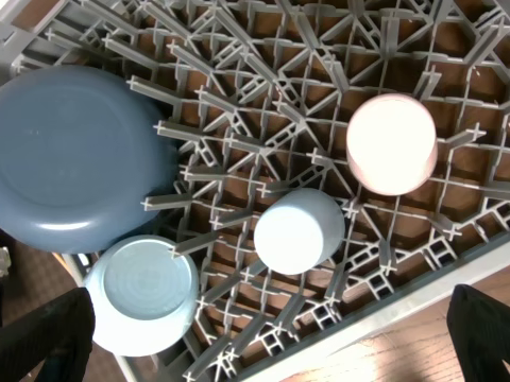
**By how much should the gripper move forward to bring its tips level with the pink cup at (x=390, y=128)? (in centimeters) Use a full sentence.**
To be level with the pink cup at (x=390, y=128), the gripper must still advance 16 centimeters.

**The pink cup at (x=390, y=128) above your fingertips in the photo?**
Yes.

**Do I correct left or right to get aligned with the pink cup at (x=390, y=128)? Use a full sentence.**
Horizontally, the pink cup at (x=390, y=128) is offset from the gripper to the right.

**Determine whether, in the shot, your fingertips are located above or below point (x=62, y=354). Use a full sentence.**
The fingertips appear above point (x=62, y=354) in the shot.

